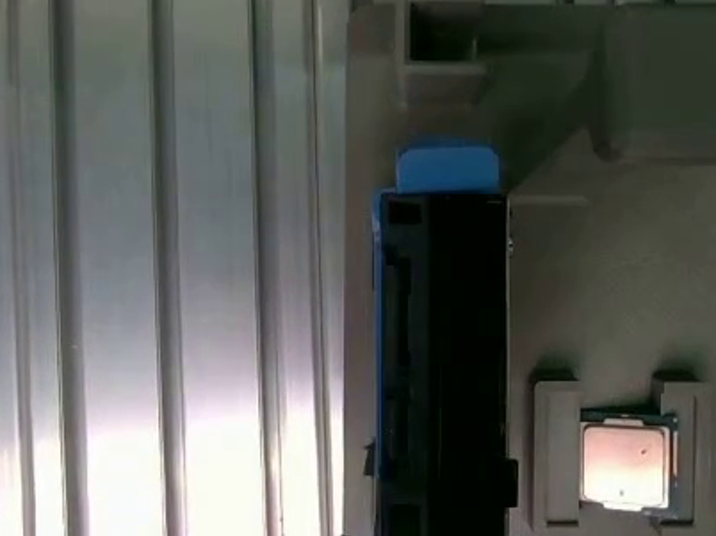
Check which of the blue-framed disk near (x=442, y=349) and the grey holder near (x=634, y=282) is farther from the camera. Format: JSON

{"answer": "grey holder"}

depth from camera for the surface at (x=273, y=469)
In cm, please. Format: JSON

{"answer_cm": 27.8}

Determine whether the surface at (x=447, y=184) or the surface at (x=544, y=527) is closer to the camera. Format: JSON

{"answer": "surface at (x=447, y=184)"}

Depth estimate for the surface at (x=202, y=501), please. In cm, please. Format: JSON

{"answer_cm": 28.0}

